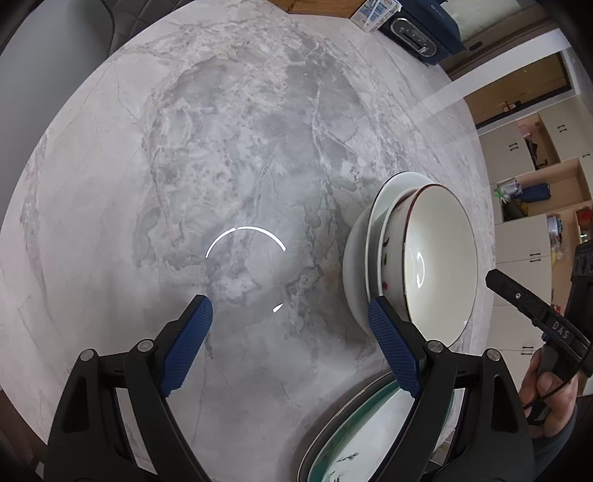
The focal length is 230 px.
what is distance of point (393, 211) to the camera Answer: 0.133 metres
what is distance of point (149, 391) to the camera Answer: 0.051 metres
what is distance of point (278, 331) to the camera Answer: 0.162 metres
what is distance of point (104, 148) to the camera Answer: 0.124 metres
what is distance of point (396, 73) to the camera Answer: 0.322 metres
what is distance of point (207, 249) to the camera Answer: 0.150 metres
